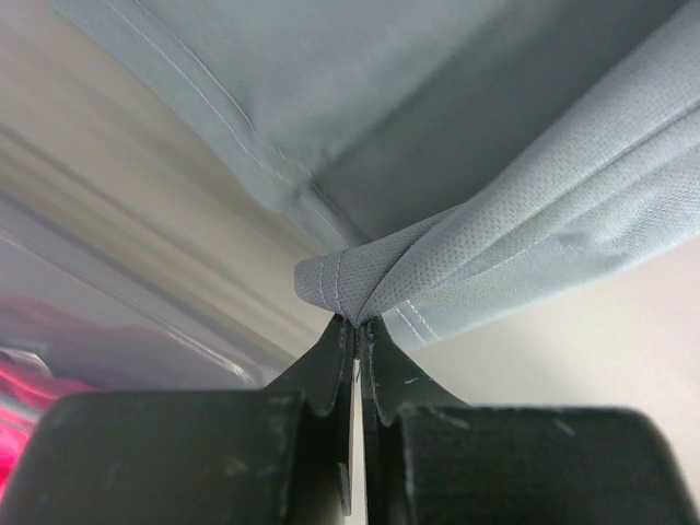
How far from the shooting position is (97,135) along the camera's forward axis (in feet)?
0.525

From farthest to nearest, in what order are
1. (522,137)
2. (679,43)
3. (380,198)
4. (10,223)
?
1. (10,223)
2. (380,198)
3. (522,137)
4. (679,43)

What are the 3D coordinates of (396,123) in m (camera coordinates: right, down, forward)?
(0.013, -0.046, 0.140)

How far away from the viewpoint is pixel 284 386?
80 mm

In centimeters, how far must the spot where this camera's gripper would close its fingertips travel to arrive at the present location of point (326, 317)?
6.1

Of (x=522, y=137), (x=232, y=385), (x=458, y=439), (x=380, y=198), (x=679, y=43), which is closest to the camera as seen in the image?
(x=458, y=439)

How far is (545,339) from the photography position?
7.70 inches

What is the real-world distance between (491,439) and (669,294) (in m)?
0.179

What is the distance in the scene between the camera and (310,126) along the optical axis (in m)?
0.145

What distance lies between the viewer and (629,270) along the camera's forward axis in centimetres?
16.3

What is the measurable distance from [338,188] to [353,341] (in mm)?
70

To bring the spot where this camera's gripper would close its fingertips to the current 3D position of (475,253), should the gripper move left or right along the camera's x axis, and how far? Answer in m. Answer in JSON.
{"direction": "right", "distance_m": 0.038}

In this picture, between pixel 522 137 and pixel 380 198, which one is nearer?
pixel 522 137

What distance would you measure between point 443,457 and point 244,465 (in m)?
0.014

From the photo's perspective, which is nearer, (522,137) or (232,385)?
(522,137)

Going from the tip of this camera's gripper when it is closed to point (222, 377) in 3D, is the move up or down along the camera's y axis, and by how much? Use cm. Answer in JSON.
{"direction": "down", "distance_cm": 4.9}

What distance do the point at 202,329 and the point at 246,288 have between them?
46 mm

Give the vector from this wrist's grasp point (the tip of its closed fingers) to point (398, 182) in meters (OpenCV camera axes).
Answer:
(0.015, -0.048, 0.004)

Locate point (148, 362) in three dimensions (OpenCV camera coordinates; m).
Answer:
(-0.125, 0.060, 0.255)

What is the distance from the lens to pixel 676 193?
137 mm

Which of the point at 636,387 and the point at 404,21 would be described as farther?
the point at 636,387

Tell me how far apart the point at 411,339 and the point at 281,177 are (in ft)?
0.309

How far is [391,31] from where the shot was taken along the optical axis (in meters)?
0.123

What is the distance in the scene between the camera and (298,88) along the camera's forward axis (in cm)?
13.7

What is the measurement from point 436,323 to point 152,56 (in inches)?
5.80

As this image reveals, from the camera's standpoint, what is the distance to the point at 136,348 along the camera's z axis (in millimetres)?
247

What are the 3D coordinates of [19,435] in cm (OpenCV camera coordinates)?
(-19.7, 10.1, 24.7)
